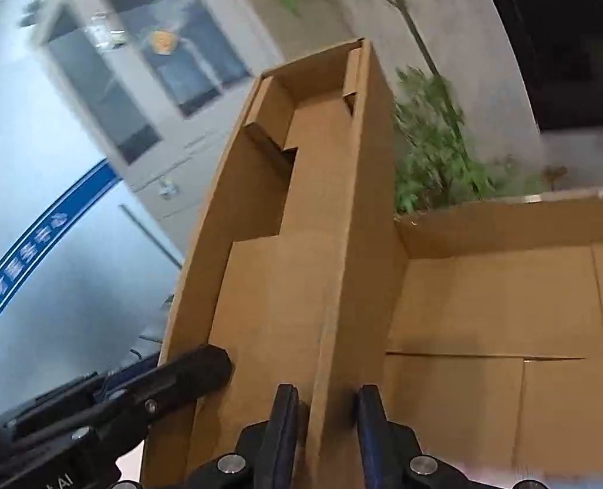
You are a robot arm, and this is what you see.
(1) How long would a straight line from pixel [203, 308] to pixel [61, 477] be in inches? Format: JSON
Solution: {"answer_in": 4.2}
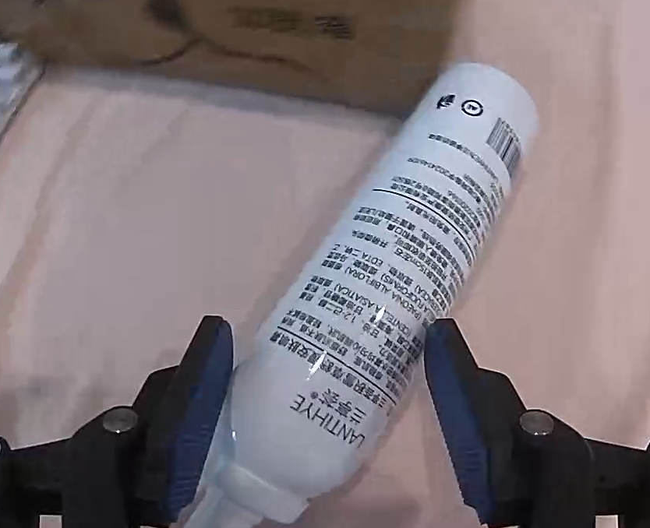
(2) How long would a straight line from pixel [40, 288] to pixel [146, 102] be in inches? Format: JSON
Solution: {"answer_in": 3.7}
